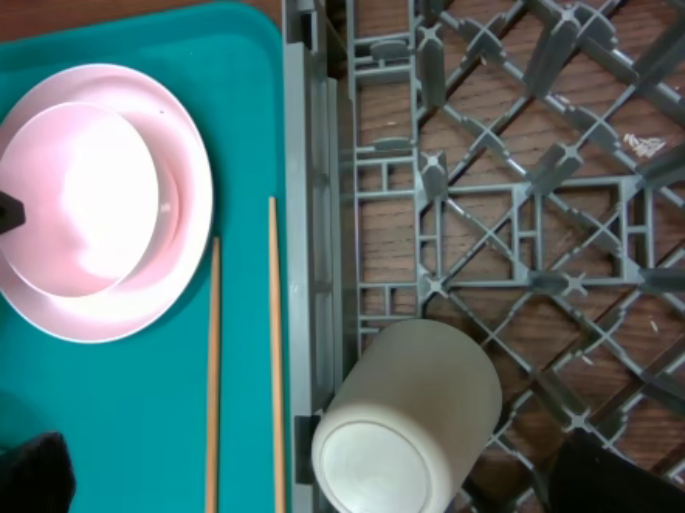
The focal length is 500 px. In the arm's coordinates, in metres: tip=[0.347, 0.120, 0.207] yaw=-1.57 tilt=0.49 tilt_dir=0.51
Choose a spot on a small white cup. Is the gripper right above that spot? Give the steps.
Small white cup: at (406, 426)
Where the gripper would land: (384, 354)
Offset right in the image ≈ 0.013 m
Offset up in the image ≈ -0.020 m
Image right, in the arm's axes = (cos(yaw), sin(yaw)) = (cos(-1.57), sin(-1.57)) = (0.001, -1.000)
Image up, in the arm's axes = (-sin(yaw), cos(yaw)) = (1.000, 0.001)
Move = offset right × image right + offset up × image up = 0.013 × (0.001, -1.000) + (-0.020) × (1.000, 0.001) = (-0.020, -0.013) m
Goal = tip + move = (0.347, 0.120) + (-0.020, -0.013) = (0.327, 0.107) m
Length of the move = √((-0.020)² + (-0.013)²) = 0.024 m
Lined up (within 0.02 m)? 0.024 ≥ 0.02, so no
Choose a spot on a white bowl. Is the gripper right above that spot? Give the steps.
White bowl: at (90, 196)
Where the gripper would land: (384, 354)
Offset right in the image ≈ -0.212 m
Offset up in the image ≈ 0.088 m
Image right, in the arm's axes = (cos(yaw), sin(yaw)) = (cos(-1.57), sin(-1.57)) = (0.001, -1.000)
Image up, in the arm's axes = (-sin(yaw), cos(yaw)) = (1.000, 0.001)
Move = offset right × image right + offset up × image up = -0.212 × (0.001, -1.000) + 0.088 × (1.000, 0.001) = (0.088, 0.212) m
Goal = tip + move = (0.347, 0.120) + (0.088, 0.212) = (0.435, 0.332) m
Length of the move = √(0.088² + 0.212²) = 0.230 m
Lined up (within 0.02 m)? 0.230 ≥ 0.02, so no
